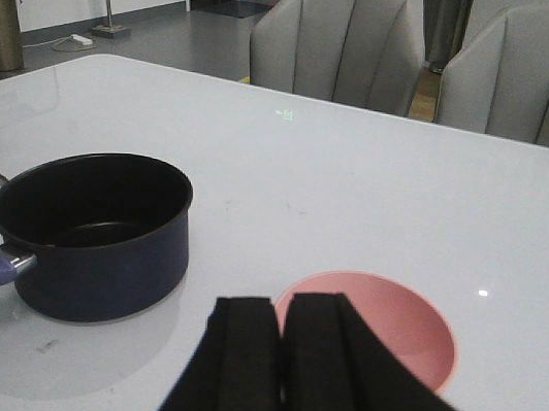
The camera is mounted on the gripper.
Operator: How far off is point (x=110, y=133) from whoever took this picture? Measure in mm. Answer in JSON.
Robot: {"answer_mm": 790}
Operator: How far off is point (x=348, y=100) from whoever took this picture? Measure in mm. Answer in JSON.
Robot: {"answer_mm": 1426}
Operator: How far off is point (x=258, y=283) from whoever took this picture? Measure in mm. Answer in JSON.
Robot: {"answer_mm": 503}
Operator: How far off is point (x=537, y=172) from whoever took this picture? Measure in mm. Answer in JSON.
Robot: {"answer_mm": 747}
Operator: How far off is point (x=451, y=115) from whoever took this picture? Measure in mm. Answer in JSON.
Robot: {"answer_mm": 1207}
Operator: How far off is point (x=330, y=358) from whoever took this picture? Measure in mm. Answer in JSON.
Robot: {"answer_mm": 90}
